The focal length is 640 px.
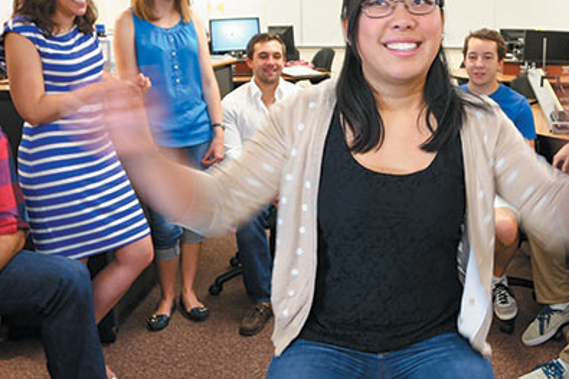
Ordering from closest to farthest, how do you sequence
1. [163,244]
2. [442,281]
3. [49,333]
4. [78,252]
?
[442,281]
[49,333]
[78,252]
[163,244]

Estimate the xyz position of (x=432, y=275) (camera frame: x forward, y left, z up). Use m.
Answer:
(1.22, -0.29, -0.17)

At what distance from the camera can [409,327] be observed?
47.4 inches

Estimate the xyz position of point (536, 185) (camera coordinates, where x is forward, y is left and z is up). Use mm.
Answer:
(1231, -507, 8)

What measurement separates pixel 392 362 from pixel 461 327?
0.15 metres

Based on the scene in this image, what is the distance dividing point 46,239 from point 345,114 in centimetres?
137

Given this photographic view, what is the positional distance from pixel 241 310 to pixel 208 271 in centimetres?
62

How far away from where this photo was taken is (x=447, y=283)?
124cm

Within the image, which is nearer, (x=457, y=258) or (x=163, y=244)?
(x=457, y=258)

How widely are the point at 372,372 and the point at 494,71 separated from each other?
2071 millimetres

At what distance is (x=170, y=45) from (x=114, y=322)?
1.20 m

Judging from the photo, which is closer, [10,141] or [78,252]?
[78,252]

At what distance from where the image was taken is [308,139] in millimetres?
1267

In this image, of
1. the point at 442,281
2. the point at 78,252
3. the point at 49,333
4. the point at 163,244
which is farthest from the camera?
the point at 163,244

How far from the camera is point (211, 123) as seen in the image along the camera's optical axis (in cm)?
285

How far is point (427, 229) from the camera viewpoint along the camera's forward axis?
119cm

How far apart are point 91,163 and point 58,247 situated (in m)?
0.30

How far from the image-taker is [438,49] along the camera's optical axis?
128 centimetres

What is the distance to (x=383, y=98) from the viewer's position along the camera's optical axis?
131 centimetres

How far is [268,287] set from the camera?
303 cm

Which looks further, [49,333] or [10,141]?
[10,141]

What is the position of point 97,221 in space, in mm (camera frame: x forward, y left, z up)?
(2267, 625, -107)

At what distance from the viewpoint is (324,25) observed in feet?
34.1
